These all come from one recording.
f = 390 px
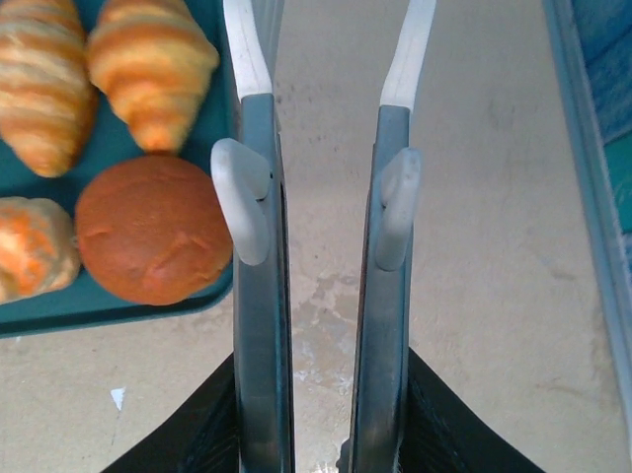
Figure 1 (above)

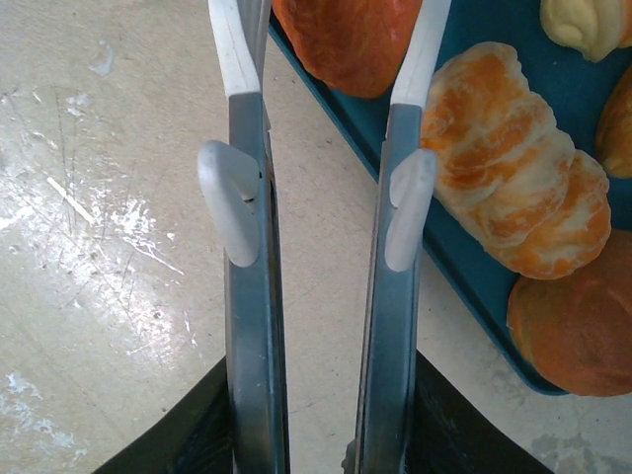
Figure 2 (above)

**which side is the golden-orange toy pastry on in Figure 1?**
Left.

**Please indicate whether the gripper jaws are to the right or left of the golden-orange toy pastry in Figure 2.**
Left.

